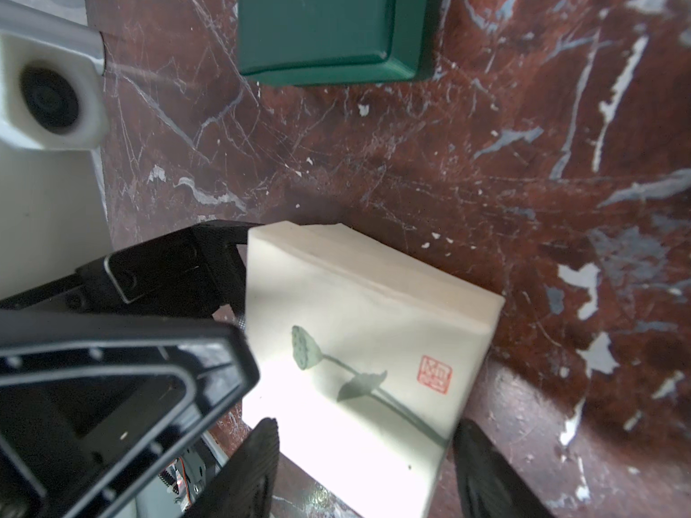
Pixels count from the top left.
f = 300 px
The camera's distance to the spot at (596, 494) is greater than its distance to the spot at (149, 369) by 25 millimeters.
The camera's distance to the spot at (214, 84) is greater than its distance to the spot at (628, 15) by 147 millimeters.
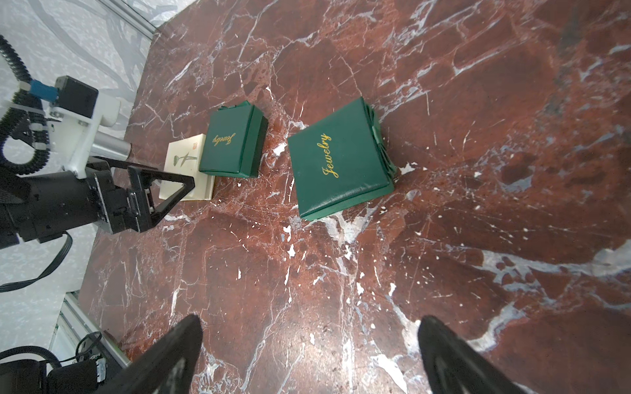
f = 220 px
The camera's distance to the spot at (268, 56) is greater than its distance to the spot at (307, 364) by 127 millimeters.
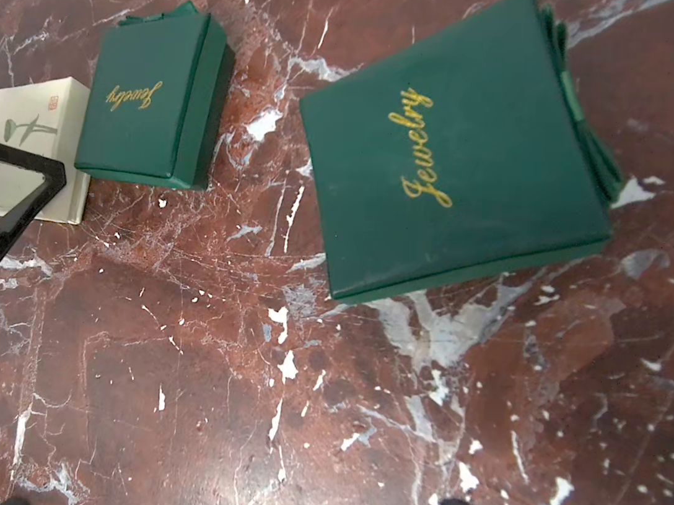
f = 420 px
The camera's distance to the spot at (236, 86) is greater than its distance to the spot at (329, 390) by 51 millimeters.
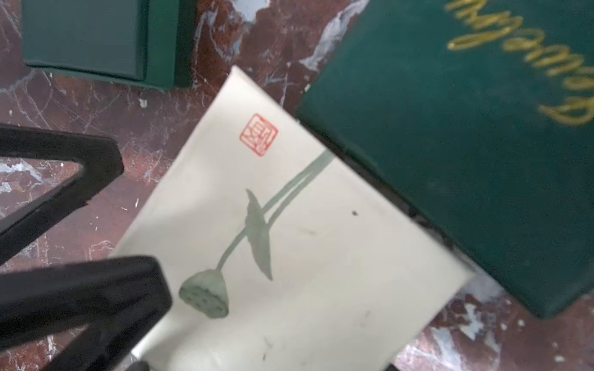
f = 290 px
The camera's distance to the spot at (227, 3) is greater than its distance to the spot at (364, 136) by 50 millimeters.
